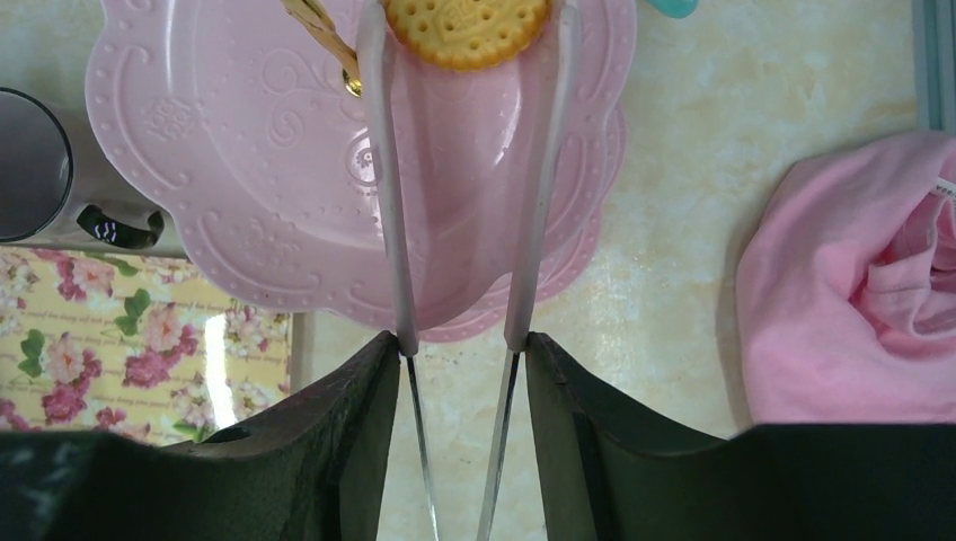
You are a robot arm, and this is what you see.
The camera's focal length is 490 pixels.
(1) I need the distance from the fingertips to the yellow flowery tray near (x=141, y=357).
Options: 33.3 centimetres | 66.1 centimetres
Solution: 33.3 centimetres
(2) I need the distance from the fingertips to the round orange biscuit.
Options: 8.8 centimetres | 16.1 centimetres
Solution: 8.8 centimetres
